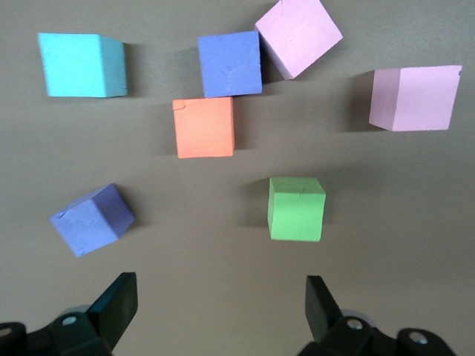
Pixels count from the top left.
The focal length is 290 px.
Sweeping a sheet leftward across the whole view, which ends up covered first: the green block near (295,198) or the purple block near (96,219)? the green block
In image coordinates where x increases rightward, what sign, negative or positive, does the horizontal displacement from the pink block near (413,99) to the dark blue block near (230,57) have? negative
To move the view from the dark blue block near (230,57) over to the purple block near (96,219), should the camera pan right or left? left
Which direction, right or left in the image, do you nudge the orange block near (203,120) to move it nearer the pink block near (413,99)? right
